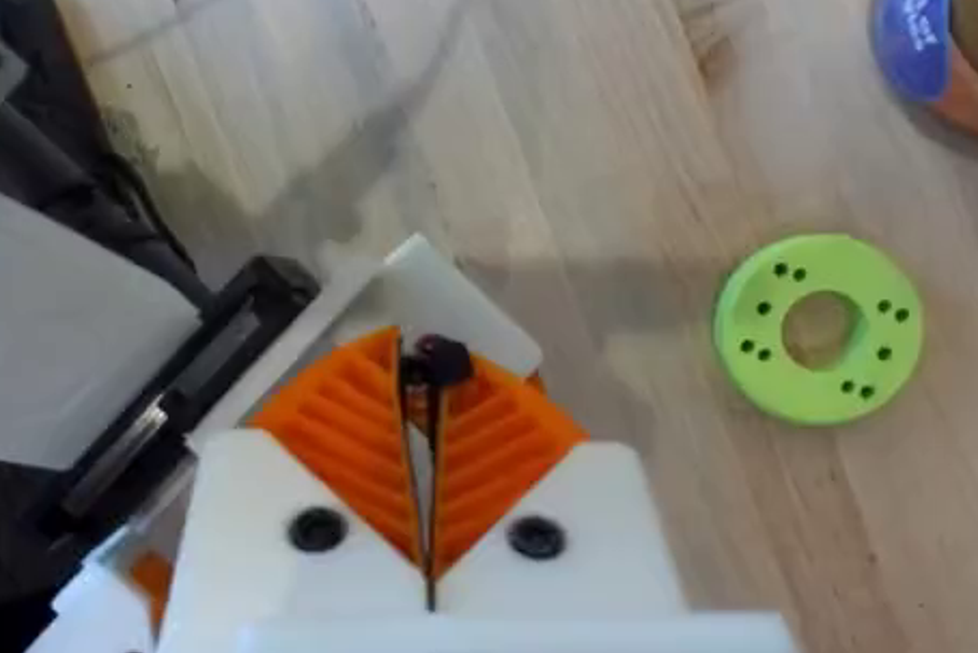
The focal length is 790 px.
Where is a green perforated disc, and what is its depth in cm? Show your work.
Location: (817, 328)
Edge pixels: (748, 257), (888, 397)
Size in pixels = √((888 − 748)² + (397 − 257)²) = 198 px
True size ≈ 9.0 cm
Depth = focal length × true size / size in pixels = 790 × 9.0 / 198 = 35.9 cm
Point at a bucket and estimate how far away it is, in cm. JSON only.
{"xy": [972, 44], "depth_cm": 28.6}
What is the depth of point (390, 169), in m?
0.396
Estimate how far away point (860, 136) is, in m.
0.371
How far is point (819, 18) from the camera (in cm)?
36.9
